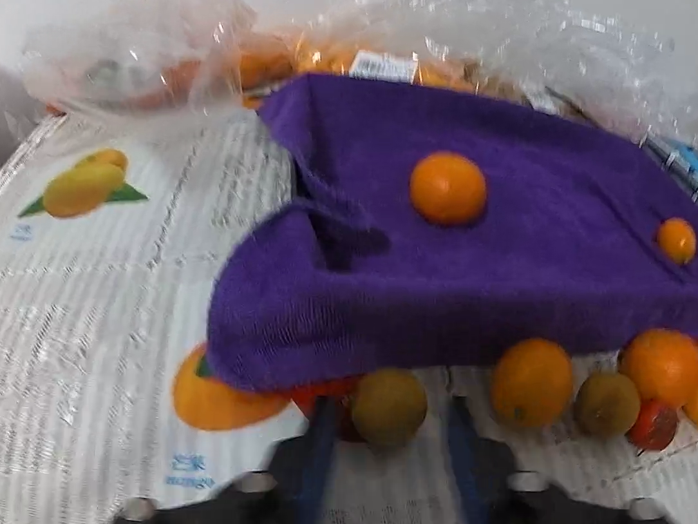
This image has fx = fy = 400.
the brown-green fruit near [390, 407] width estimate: 2.5 centimetres
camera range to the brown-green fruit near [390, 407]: 11.9 centimetres
